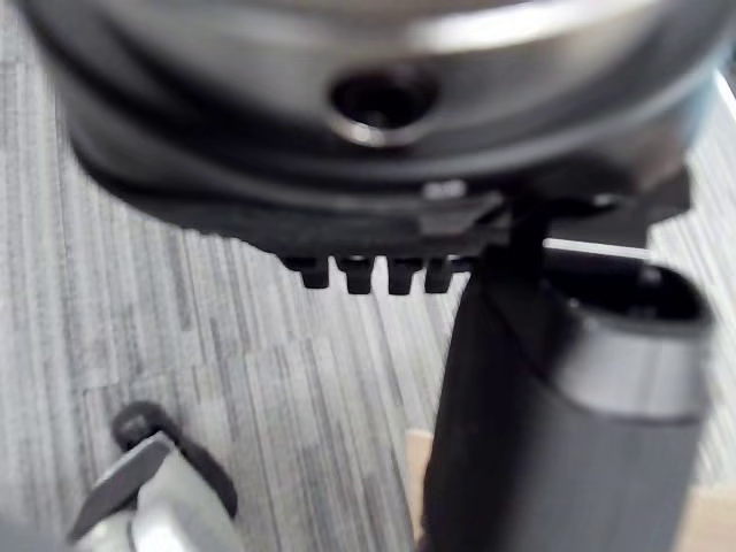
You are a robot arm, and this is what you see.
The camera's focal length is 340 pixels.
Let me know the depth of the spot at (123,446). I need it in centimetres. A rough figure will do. 41 cm
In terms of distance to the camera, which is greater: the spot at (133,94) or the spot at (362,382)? the spot at (362,382)
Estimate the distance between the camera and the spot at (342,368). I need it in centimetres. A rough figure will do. 55 cm
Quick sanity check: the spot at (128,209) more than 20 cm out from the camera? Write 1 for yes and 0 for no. 1
